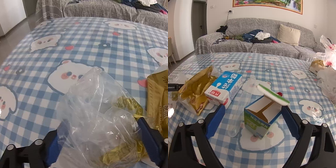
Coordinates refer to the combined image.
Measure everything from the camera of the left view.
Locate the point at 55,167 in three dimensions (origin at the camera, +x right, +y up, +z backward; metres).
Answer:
(-0.046, -0.112, -0.114)

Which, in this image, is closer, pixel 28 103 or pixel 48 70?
pixel 28 103

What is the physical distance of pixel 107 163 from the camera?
0.265 ft

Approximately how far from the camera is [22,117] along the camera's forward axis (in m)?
0.164

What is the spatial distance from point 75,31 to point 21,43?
0.659 feet

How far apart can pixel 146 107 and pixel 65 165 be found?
153 mm

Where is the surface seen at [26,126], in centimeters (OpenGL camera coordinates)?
(-9.9, -6.7, -15.3)

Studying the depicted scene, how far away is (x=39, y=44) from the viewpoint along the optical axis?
0.292 meters

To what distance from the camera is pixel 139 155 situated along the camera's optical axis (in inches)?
3.16

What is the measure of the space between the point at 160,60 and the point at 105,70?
14.8 centimetres

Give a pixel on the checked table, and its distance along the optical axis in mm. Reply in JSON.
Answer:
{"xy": [86, 39], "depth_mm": 278}

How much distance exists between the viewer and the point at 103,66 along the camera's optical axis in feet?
0.699

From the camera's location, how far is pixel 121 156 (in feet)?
0.265

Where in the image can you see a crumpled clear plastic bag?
[96, 119]

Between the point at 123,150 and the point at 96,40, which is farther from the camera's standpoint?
the point at 96,40

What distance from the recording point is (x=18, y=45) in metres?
0.319

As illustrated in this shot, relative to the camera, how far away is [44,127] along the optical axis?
150 mm

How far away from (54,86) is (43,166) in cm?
15.7

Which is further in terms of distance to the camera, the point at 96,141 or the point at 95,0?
the point at 95,0
